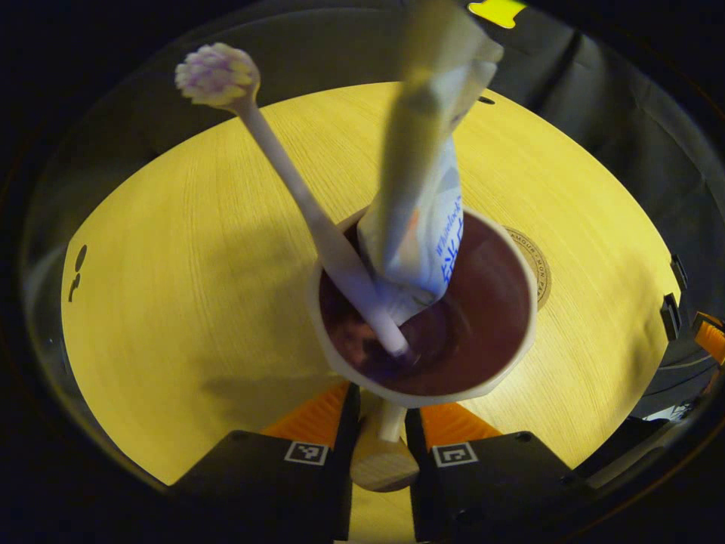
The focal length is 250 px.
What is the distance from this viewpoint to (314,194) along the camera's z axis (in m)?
0.205

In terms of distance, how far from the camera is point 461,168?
0.222m

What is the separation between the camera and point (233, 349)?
0.151 meters

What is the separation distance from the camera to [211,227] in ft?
0.622

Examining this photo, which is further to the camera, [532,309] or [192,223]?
[192,223]

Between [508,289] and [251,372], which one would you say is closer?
[508,289]

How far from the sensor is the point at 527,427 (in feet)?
0.401

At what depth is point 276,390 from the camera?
0.142 m

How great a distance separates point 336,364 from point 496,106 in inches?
20.90

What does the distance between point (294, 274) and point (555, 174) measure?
36.2cm

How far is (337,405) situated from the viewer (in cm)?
10.5

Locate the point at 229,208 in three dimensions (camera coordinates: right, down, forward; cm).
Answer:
(-12.7, -6.8, 19.8)

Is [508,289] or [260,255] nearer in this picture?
[508,289]

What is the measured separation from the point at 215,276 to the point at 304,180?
0.127 m

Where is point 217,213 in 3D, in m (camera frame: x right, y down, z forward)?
(-0.140, -0.063, 0.196)

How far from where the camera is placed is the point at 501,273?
0.086m

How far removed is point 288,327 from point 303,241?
0.248 ft
